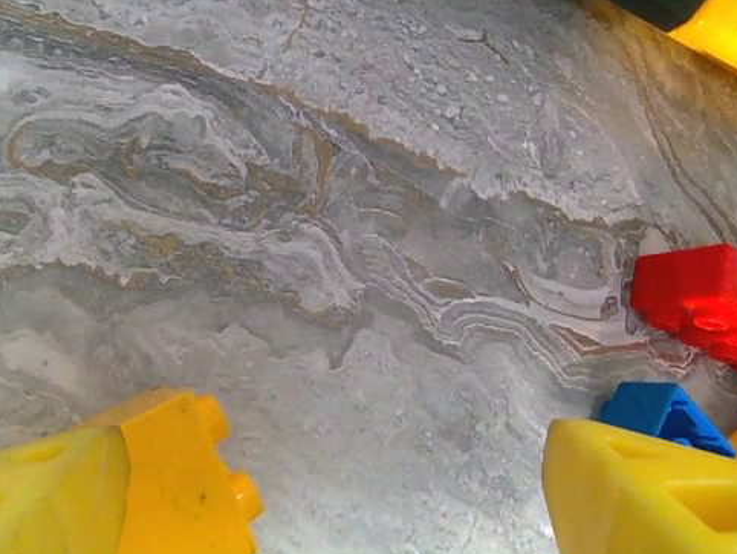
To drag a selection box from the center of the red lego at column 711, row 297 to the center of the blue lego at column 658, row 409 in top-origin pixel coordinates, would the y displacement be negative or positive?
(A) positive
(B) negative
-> (A) positive
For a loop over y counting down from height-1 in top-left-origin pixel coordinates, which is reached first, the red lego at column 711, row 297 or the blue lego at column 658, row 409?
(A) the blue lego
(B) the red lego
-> (A) the blue lego
